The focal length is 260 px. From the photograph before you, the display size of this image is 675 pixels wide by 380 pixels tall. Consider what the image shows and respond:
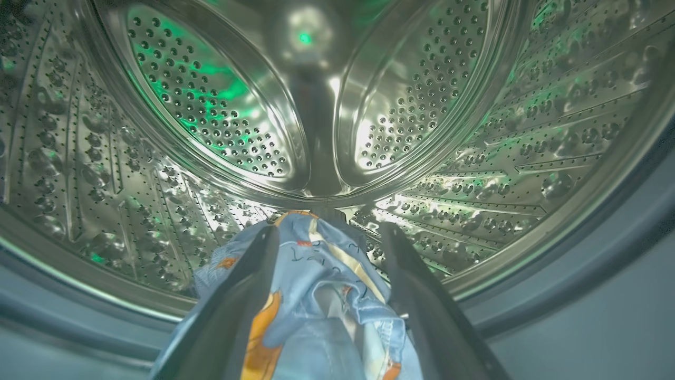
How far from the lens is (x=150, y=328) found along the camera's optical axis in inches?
6.32

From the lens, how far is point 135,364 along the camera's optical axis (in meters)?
0.14

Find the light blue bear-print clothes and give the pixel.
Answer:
[321, 275]

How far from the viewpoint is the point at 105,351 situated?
13.3 cm

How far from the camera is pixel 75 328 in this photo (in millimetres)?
127

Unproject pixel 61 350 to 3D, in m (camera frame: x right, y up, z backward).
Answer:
(-0.137, -0.083, -0.116)

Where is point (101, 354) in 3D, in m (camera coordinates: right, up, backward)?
(-0.129, -0.093, -0.131)

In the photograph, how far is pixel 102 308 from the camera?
0.476 ft

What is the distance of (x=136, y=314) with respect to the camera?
0.16 m

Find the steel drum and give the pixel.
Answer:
[211, 106]

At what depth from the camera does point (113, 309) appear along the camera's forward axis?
0.494 feet

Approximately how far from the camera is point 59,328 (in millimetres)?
121
